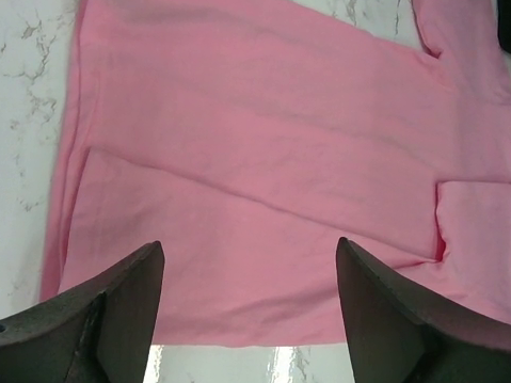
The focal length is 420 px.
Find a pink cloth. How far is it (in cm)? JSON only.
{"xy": [244, 130], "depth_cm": 38.3}
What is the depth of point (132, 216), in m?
0.33
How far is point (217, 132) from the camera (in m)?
0.37
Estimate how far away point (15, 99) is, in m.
0.29
